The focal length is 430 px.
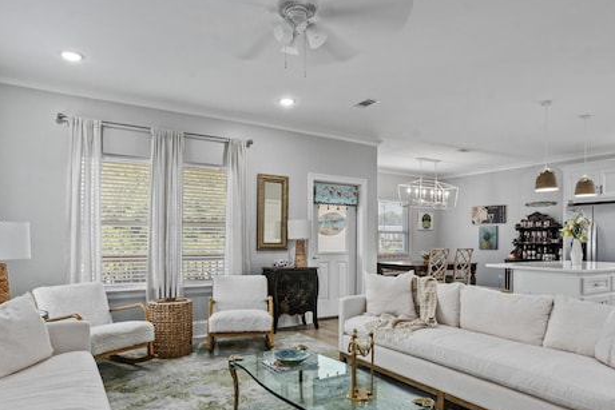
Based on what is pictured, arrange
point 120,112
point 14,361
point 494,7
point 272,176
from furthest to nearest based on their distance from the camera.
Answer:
point 272,176, point 120,112, point 494,7, point 14,361

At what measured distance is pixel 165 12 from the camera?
2929 millimetres

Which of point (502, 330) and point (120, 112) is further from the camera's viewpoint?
point (120, 112)

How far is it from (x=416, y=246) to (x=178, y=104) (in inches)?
263

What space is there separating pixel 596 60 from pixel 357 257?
374cm

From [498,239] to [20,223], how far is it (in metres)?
8.36

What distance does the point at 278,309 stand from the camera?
5.19 metres

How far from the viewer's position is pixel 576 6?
287 centimetres

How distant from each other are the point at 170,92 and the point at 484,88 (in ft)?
10.3

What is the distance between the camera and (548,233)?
25.9ft

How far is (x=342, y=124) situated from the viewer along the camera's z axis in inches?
228

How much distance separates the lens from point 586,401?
2128mm

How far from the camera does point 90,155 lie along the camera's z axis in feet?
14.3

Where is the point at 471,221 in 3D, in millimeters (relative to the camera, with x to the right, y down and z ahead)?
(3542, 366, 9500)

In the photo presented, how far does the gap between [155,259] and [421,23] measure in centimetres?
338

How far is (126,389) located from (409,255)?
754 cm

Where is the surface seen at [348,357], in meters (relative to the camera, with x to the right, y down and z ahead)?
(0.36, 1.33, 3.72)

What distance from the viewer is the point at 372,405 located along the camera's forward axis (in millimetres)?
2056

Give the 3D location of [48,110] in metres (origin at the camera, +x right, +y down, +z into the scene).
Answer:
(-2.55, -0.93, 4.27)

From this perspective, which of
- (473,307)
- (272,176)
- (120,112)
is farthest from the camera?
(272,176)

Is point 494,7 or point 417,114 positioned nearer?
point 494,7

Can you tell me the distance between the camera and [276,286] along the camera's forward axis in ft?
16.9

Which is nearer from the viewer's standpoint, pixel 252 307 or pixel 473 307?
pixel 473 307
